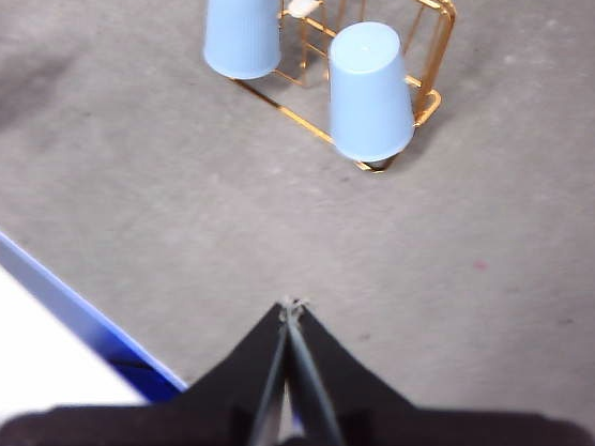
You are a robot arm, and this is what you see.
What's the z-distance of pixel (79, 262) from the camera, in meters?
0.467 meters from the camera.
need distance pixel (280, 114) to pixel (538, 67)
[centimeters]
Straight line: 30.6 centimeters.
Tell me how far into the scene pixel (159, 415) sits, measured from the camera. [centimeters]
It's roughly 5.6 centimeters from the lens.
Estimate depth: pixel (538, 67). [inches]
Maybe 22.3 inches.
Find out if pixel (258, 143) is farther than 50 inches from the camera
No
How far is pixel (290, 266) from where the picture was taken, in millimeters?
470 millimeters or so.
